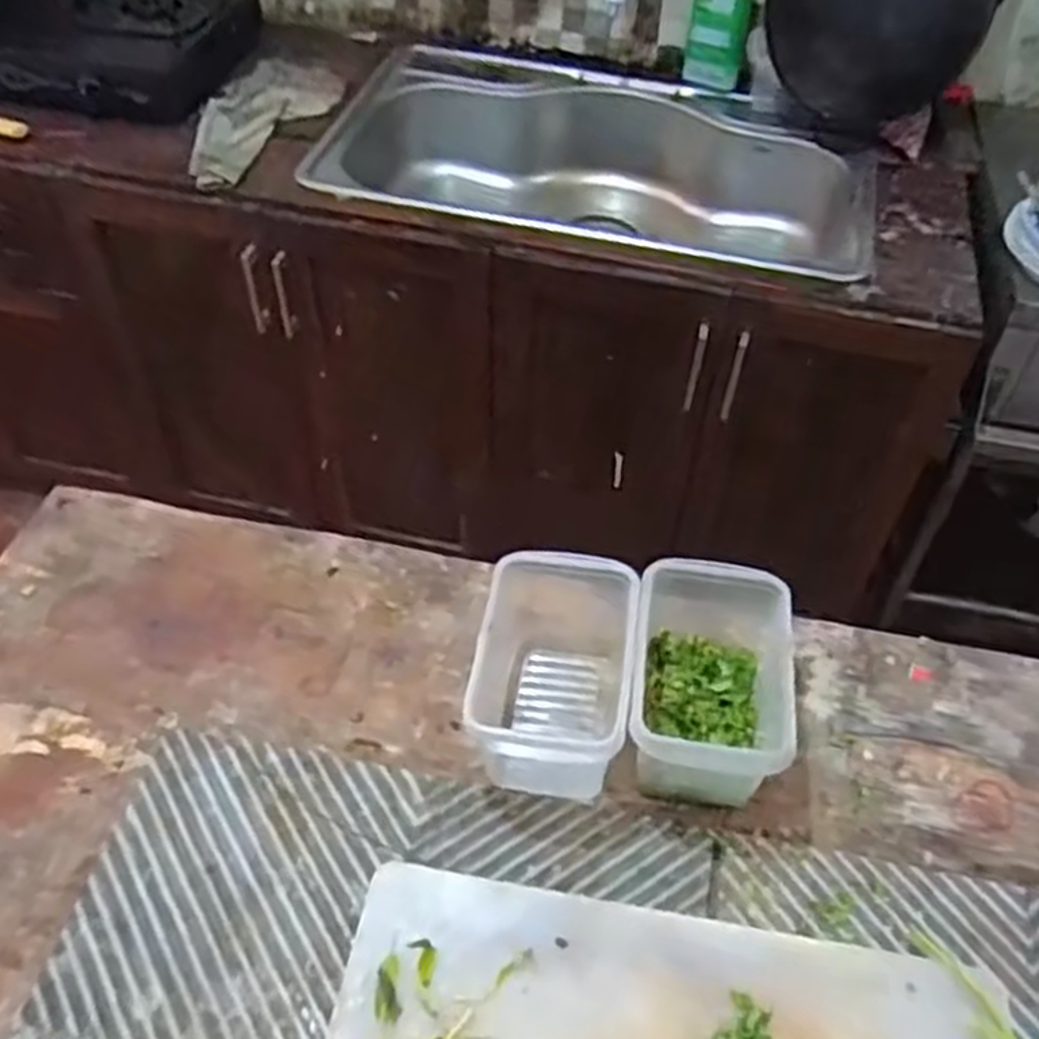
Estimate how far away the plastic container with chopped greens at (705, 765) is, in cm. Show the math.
Endpoints: (711, 561), (711, 804)
Actual size ≈ 17.2 cm
Apparent size = 804 - 561 = 243 px
Focal length ≈ 960 px
Depth = focal length · actual size / apparent size = 960 · 17.2 / 243 = 68.0 cm
